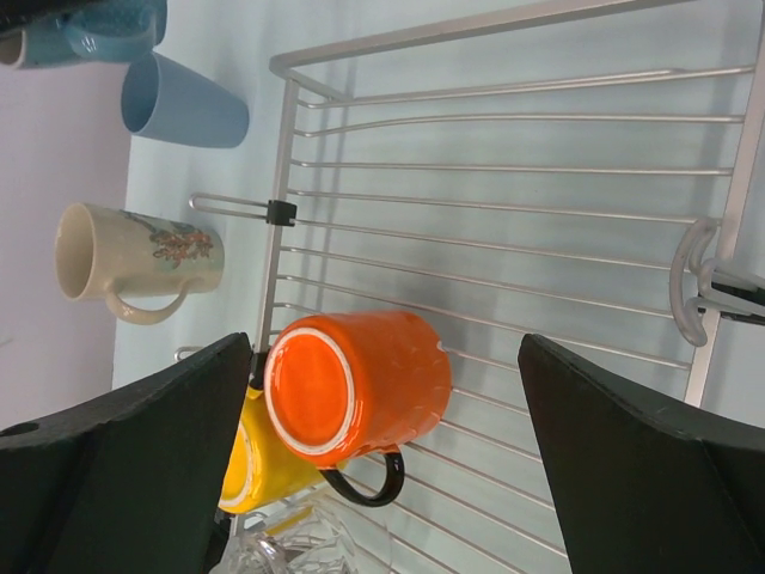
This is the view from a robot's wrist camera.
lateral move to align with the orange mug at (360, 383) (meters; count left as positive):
0.013
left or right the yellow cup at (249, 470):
left
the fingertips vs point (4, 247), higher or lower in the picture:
lower
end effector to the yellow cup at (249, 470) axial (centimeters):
1.3
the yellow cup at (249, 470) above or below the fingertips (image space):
below
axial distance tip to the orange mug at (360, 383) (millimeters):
32
